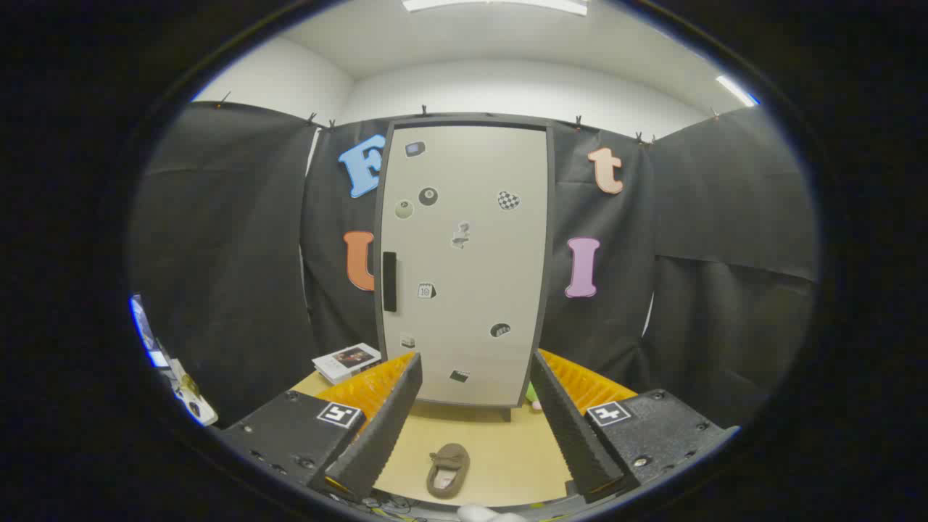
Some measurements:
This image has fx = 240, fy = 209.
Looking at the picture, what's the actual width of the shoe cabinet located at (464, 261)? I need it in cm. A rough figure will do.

about 36 centimetres

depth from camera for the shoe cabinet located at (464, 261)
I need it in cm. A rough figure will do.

about 50 centimetres

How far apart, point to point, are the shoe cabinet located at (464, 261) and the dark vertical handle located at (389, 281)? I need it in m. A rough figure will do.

about 0.18 metres

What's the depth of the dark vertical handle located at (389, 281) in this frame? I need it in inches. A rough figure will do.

about 20 inches

